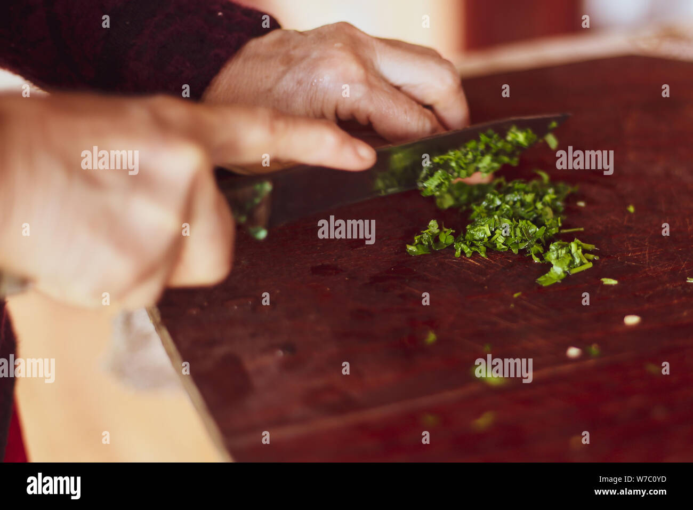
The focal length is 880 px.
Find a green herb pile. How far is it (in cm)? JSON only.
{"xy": [501, 207], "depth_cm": 41.2}
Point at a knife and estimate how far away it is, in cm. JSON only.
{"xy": [349, 185], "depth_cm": 40.5}
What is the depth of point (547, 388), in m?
0.32
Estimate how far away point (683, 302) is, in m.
0.36
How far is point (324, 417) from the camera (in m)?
0.32
